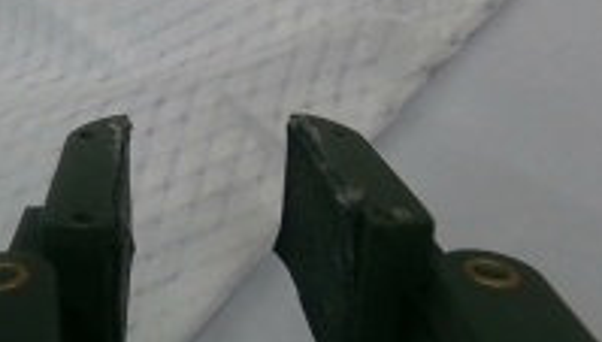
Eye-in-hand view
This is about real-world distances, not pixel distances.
From the spot at x=273, y=7 to the spot at x=579, y=246 it is 8.9 cm.
The direct distance between the spot at x=485, y=279 and the spot at x=479, y=1 works out to 11.2 cm.
The spot at x=273, y=7 is at a depth of 17.2 cm.
The spot at x=579, y=246 has a depth from the camera of 14.8 cm.
